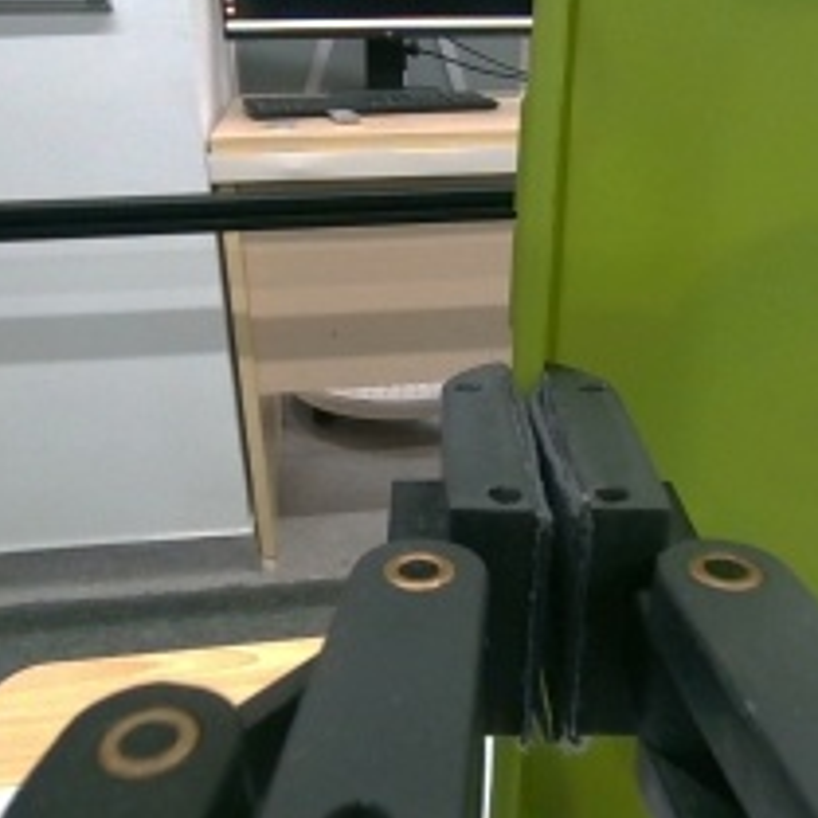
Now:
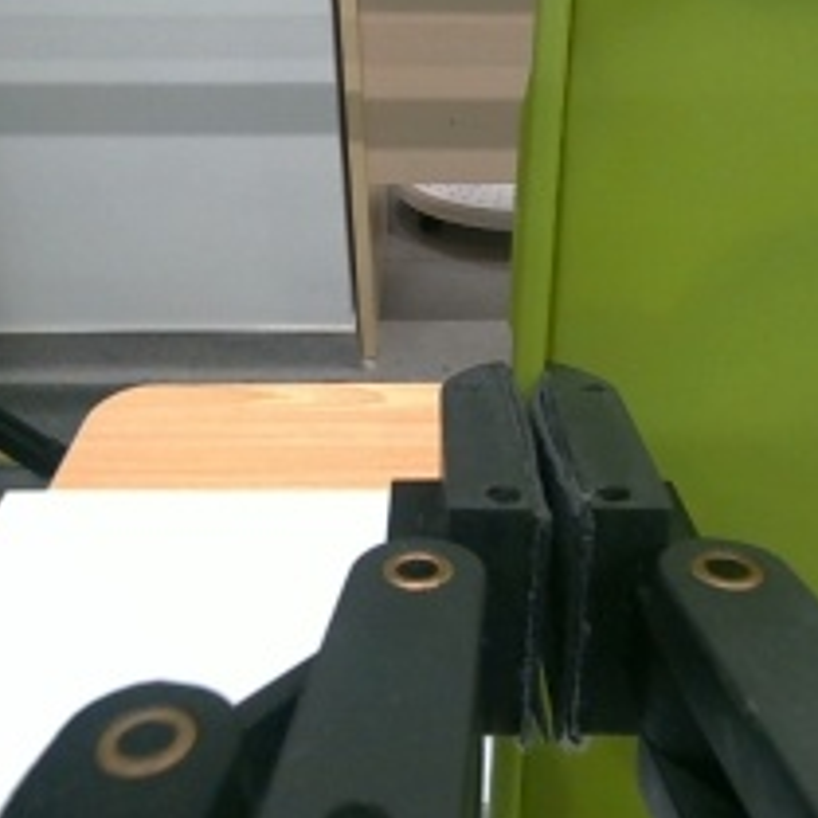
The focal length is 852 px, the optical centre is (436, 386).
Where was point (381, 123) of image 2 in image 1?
[268, 339]
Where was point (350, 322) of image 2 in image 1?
[248, 525]
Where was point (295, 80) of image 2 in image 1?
[183, 306]
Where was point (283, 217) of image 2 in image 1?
[177, 430]
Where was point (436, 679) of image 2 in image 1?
on the gripper
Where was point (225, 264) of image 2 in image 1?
[120, 478]
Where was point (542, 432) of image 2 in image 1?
on the gripper
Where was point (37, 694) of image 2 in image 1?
out of view
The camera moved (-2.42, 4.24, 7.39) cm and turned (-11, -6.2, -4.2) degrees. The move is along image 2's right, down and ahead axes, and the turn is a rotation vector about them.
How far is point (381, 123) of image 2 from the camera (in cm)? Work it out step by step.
Same point in image 1: (268, 339)
Lens distortion: small
Corrected for the turn = (268, 339) rotated by (11, 6.2, 4.2) degrees = (369, 164)
Shift in y = 164 - 123 = 41 px
Pixels from centre = 164 - 386 = -222 px
Depth = (focal length · move down - pixels from centre · move ahead) / shift = (852 · 4.24 - (-222) · 7.39) / 41 = (3612.48 - (-1640.58)) / 41 = 5253.06 / 41 = 128.1 cm
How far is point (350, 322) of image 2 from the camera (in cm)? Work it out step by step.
Same point in image 1: (248, 525)
Lens distortion: small
Corrected for the turn = (248, 525) rotated by (11, 6.2, 4.2) degrees = (341, 349)
Shift in y = 349 - 322 = 27 px
Pixels from centre = 349 - 386 = -37 px
Depth = (focal length · move down - pixels from centre · move ahead) / shift = (852 · 4.24 - (-37) · 7.39) / 27 = (3612.48 - (-273.43)) / 27 = 3885.91 / 27 = 143.9 cm
